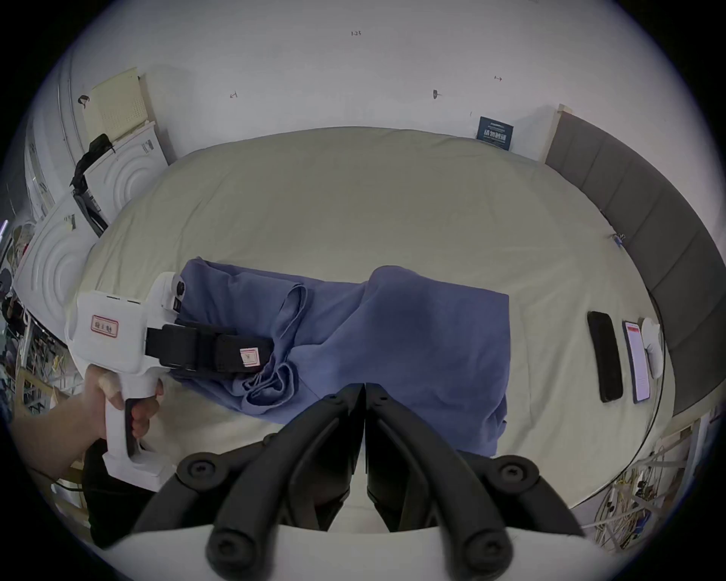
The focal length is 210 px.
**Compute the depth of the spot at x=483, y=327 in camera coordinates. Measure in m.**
Close to 0.172m.

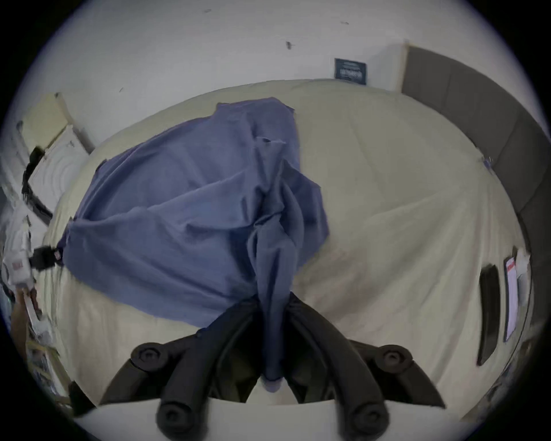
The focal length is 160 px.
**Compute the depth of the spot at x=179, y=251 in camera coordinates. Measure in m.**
Close to 0.150m.

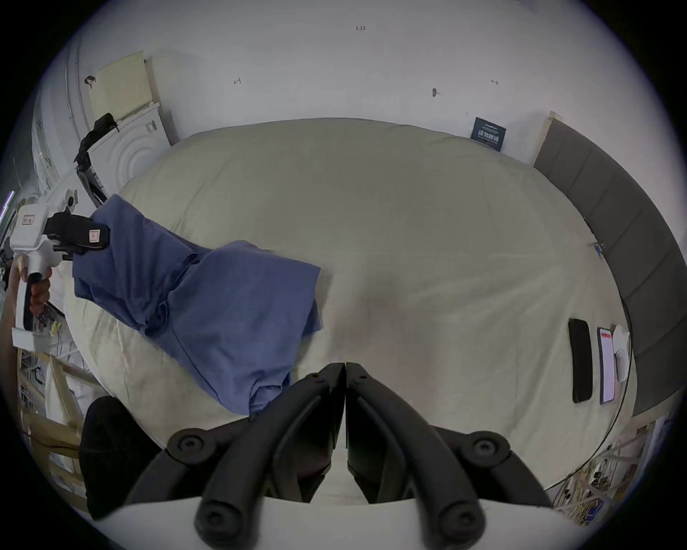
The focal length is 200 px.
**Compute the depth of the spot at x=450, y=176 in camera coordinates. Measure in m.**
Close to 0.406m.

